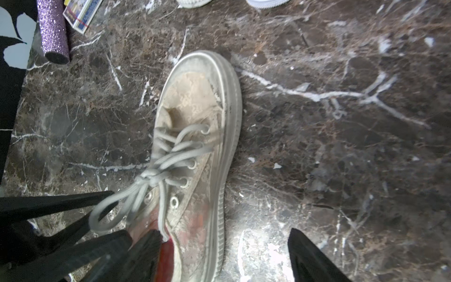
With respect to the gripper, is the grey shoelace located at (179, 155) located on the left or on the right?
Left, no doubt.
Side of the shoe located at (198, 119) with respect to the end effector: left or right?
Pretty sure it's left.
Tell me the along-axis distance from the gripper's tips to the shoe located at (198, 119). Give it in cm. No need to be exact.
Around 9 centimetres to go.
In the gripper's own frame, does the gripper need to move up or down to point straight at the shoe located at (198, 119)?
In the end effector's frame, pointing straight at the shoe located at (198, 119) requires the gripper to move up.
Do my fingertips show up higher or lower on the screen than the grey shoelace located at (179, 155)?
In the image, the fingertips appear lower than the grey shoelace located at (179, 155).
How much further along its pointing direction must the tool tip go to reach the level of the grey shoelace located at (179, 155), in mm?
The grey shoelace located at (179, 155) is 48 millimetres ahead.
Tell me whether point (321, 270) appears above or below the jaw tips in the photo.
Point (321, 270) appears below the jaw tips in the photo.
